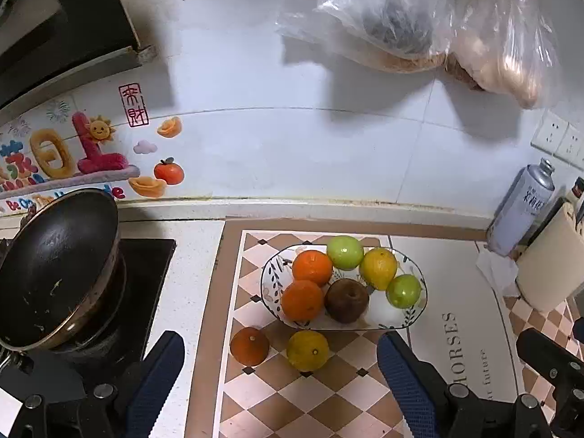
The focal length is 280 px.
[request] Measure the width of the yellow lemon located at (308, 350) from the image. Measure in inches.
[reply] 2.2 inches
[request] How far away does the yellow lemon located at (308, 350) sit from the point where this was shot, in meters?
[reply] 0.344 meters
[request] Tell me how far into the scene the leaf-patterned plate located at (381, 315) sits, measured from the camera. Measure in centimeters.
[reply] 41.8 centimeters
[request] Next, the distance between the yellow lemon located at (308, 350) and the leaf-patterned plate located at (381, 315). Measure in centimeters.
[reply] 14.8 centimeters
